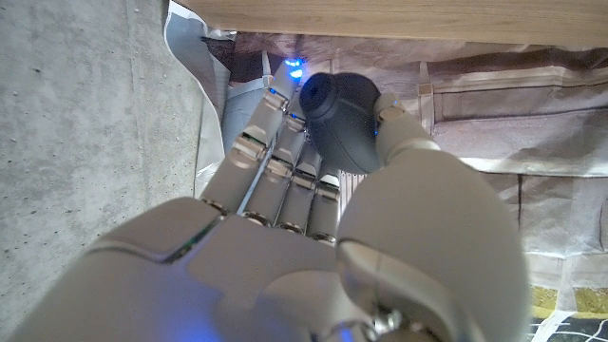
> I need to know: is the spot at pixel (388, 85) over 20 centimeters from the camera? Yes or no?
Yes
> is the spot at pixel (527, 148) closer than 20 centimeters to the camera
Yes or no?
No
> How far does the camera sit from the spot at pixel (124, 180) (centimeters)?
39.4 centimeters
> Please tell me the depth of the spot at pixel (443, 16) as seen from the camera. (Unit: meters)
0.340 meters
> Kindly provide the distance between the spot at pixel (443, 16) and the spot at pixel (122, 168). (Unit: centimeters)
59.9 centimeters
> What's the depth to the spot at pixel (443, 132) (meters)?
0.424 meters
